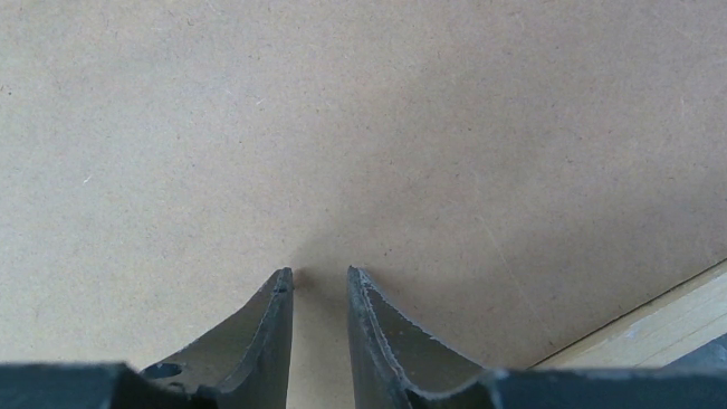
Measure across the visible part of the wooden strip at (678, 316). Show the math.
True size ≈ 1.7 cm
Opposite edges: (666, 293), (695, 348)
Apparent size = √((695 - 666)² + (348 - 293)²) = 62 px
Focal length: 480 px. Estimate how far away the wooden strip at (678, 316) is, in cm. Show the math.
Depth = focal length · true size / apparent size = 480 · 1.7 / 62 = 13.2 cm
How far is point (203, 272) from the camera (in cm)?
16.1
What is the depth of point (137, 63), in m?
0.157
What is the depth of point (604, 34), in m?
0.139
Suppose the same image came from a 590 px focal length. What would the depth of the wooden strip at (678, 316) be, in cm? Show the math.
Depth = focal length · true size / apparent size = 590 · 1.7 / 62 = 16.2 cm
